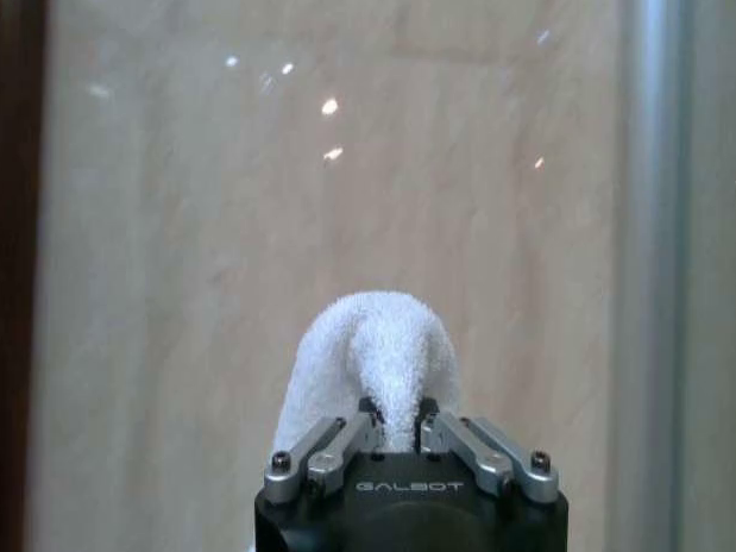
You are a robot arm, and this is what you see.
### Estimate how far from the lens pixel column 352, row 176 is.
Roughly 35.0 cm

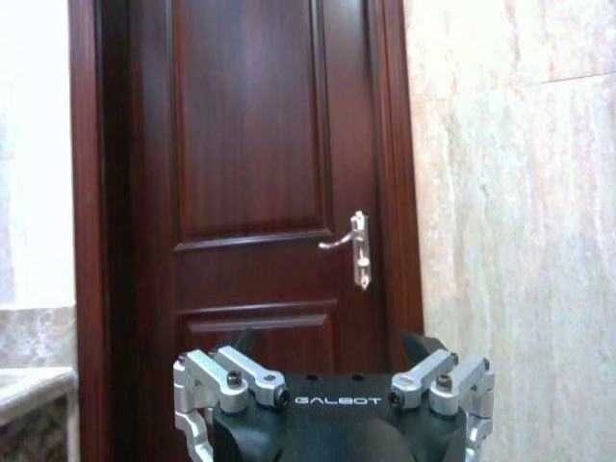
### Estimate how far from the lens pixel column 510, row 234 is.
Roughly 66.9 cm

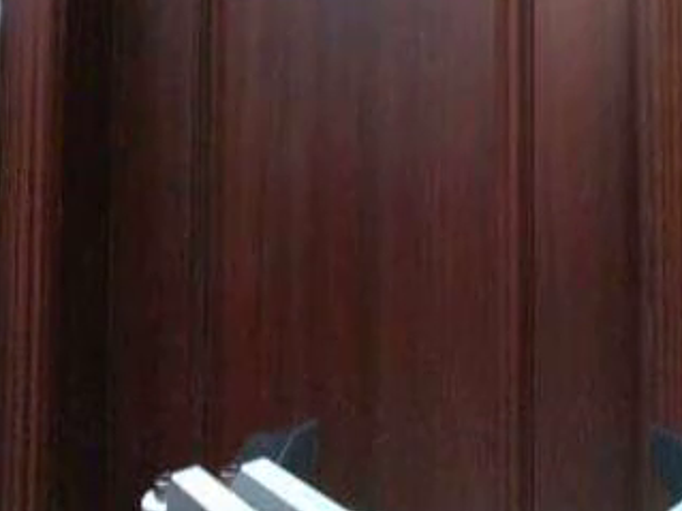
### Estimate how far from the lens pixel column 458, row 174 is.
Roughly 83.8 cm

